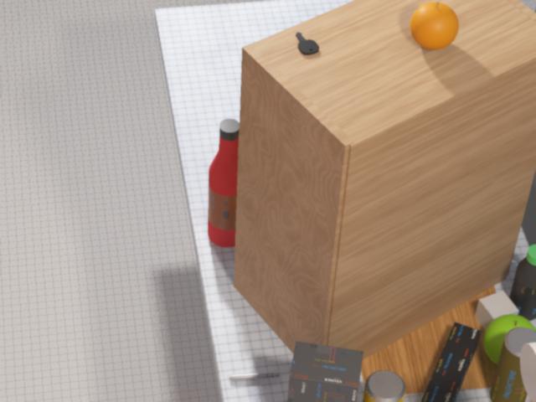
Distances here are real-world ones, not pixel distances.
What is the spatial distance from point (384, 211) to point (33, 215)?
1.56 m

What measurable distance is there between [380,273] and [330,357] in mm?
146

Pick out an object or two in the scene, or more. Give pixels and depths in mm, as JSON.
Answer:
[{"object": "plug", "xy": [252, 376], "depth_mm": 1931}, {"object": "bottle", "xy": [224, 187], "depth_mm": 2015}]

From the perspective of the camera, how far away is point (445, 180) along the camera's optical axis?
5.868 ft

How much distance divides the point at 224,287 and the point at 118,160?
1.28 m

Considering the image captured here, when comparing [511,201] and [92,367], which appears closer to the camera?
[511,201]

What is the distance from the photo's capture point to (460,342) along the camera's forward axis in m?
1.96

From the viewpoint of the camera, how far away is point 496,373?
1888mm

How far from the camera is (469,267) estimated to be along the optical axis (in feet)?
6.53

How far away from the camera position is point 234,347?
197.6 cm

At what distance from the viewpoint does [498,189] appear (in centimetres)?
189.3

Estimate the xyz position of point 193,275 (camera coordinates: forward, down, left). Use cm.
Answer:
(303.3, 16.7, 16.5)

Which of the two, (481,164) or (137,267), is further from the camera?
(137,267)

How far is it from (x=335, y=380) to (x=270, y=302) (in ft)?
0.83

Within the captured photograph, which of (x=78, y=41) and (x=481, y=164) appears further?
(x=78, y=41)

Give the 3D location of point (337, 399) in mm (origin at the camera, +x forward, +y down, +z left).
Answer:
(1763, 256, -89)

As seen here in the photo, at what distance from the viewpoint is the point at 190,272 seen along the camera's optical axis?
9.971 feet

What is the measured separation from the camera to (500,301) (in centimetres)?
200.2
